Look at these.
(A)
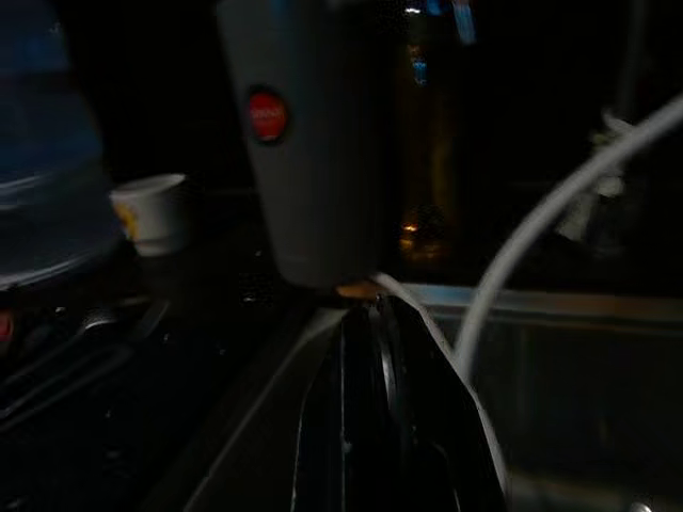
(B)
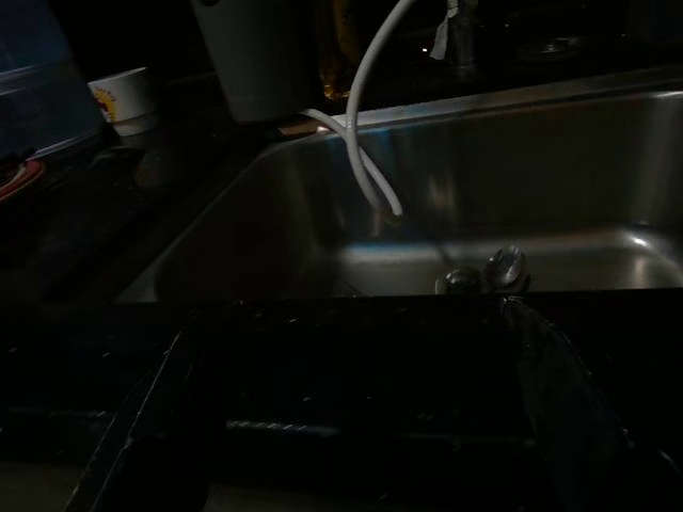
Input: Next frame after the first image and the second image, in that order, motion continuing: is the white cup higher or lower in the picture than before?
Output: higher
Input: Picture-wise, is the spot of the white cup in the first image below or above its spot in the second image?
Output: below
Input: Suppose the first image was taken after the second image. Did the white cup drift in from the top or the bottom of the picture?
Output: the top
